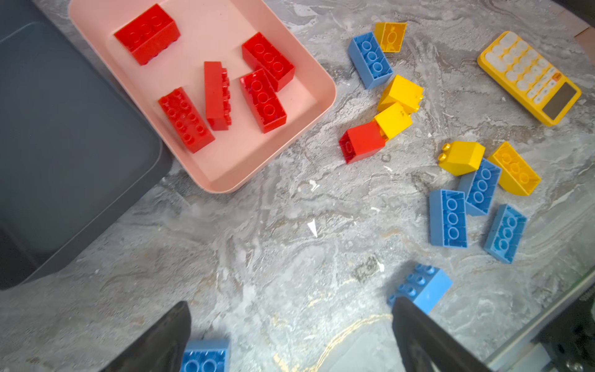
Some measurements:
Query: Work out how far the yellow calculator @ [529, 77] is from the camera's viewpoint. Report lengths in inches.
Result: 12.1
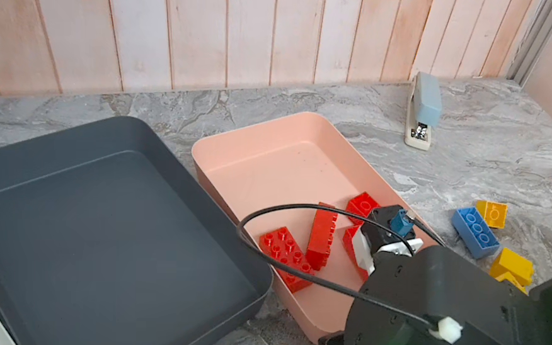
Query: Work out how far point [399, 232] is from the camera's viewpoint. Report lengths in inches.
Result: 12.3
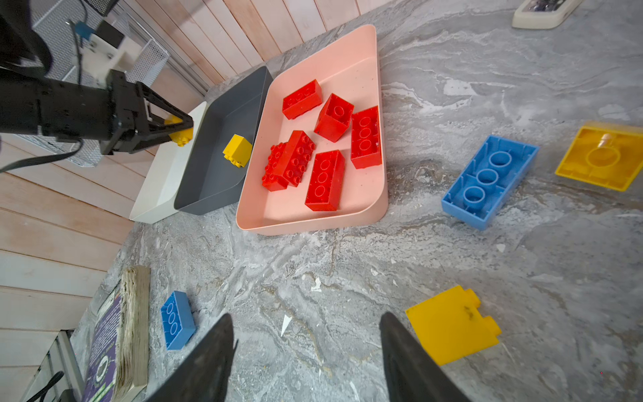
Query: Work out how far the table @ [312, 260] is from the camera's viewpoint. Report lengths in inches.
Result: 9.6
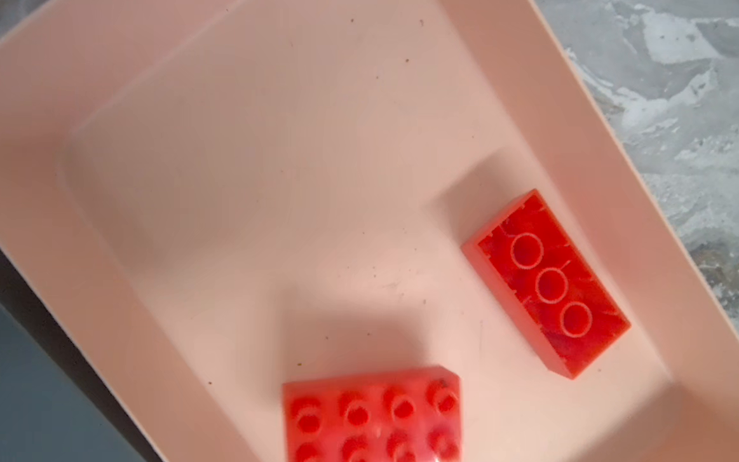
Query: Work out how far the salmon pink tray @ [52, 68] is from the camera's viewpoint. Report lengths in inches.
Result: 6.3
